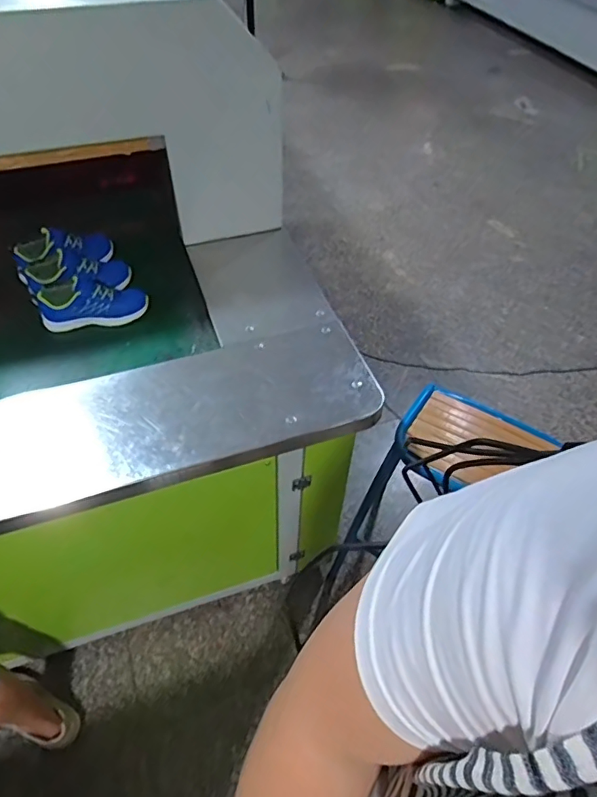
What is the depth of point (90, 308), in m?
1.018
